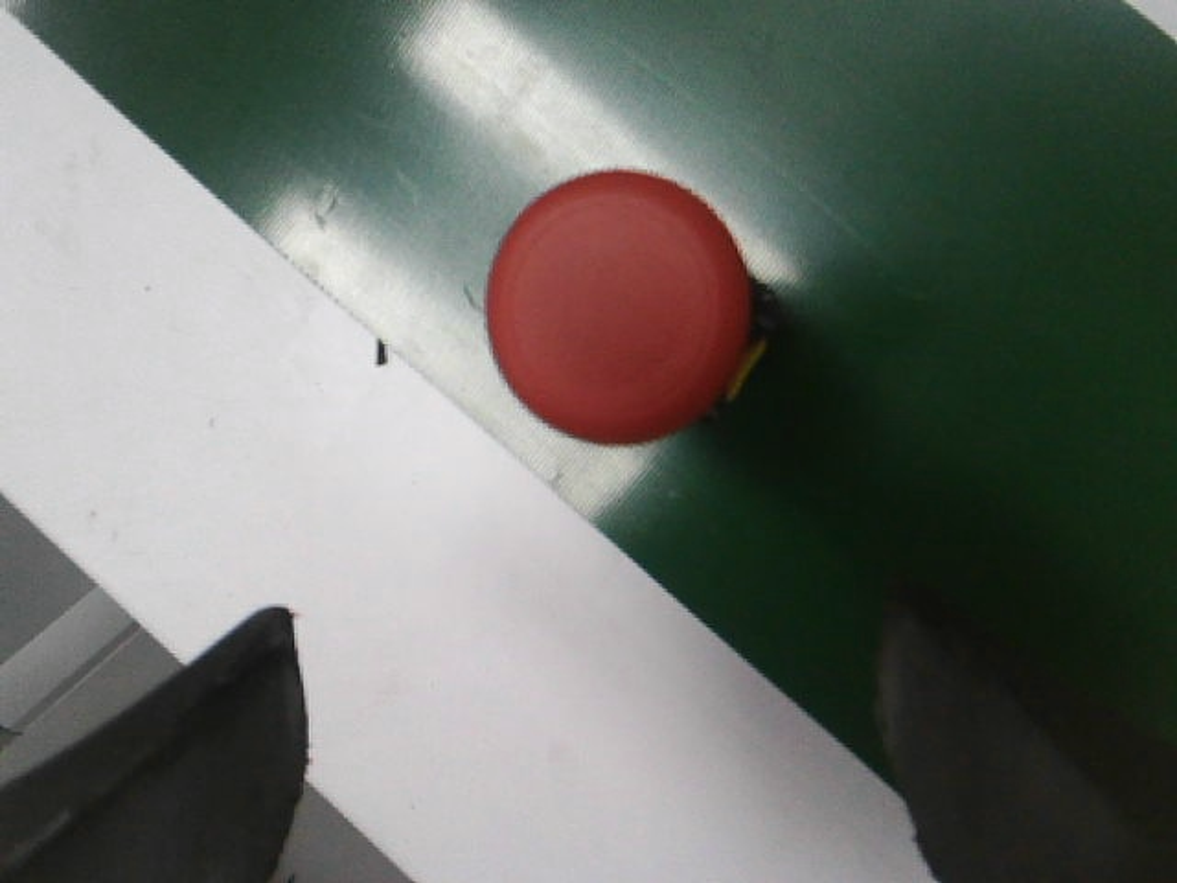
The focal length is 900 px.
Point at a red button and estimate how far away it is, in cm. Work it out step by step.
Location: (618, 289)
Edges: (618, 172), (618, 442)
Size in pixels = 442 - 172 = 270 px
Real size ≈ 2.7 cm
Distance = focal length × real size / size in pixels = 900 × 2.7 / 270 = 9.0 cm
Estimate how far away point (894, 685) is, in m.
0.11
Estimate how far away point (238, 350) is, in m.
0.30
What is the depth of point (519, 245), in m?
0.09
